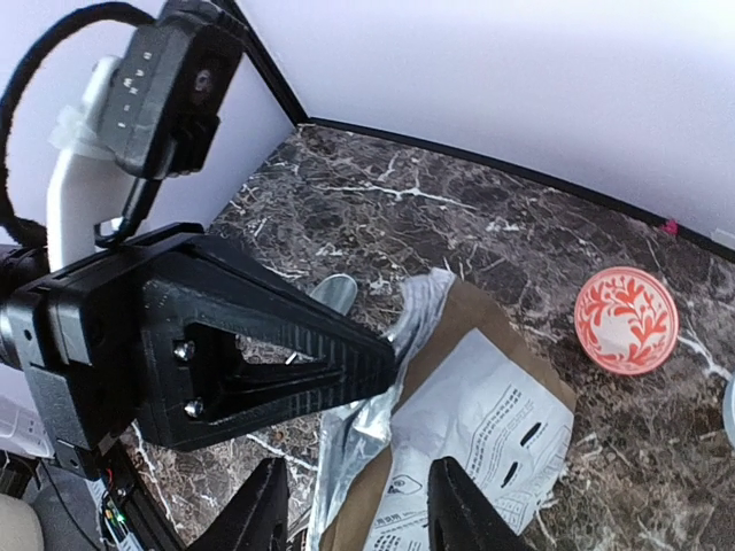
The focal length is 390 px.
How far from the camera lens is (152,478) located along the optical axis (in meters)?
0.496

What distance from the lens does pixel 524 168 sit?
53.3cm

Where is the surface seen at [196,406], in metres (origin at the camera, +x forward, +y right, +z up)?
(0.112, -0.050, -0.041)

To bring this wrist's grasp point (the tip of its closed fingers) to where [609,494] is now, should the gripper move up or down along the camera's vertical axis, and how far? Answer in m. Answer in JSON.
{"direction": "down", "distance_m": 0.165}

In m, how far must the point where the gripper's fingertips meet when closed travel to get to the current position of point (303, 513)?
0.388

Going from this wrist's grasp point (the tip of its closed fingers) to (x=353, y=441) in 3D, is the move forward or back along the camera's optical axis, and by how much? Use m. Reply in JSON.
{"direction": "forward", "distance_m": 0.037}

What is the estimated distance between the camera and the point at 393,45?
19.91 inches

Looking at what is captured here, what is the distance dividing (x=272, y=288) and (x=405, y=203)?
47.8 centimetres

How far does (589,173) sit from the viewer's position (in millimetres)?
466

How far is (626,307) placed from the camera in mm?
362

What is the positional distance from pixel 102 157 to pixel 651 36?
17.62 inches

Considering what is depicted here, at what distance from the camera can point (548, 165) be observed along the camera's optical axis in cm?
51.0

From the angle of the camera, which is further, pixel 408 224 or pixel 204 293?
pixel 408 224

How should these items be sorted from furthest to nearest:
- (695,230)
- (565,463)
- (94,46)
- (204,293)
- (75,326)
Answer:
(94,46) → (695,230) → (565,463) → (204,293) → (75,326)

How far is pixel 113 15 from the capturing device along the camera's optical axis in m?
0.082

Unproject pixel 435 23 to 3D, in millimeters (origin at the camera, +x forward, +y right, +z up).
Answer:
(428, 101, 325)

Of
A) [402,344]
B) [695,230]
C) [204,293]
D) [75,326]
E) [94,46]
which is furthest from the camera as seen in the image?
[94,46]

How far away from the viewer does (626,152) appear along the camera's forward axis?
15.58 inches

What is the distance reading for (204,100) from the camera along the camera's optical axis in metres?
0.107

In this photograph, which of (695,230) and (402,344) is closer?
(402,344)

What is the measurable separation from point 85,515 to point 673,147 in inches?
41.16

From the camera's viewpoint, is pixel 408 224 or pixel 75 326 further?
pixel 408 224

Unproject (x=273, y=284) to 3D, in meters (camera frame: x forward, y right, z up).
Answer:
(0.123, -0.026, -0.002)

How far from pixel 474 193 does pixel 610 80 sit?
9.84 inches

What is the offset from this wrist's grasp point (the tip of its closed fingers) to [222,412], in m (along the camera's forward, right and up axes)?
(0.026, -0.045, 0.007)

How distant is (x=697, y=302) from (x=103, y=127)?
1.767 feet

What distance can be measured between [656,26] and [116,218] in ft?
1.477
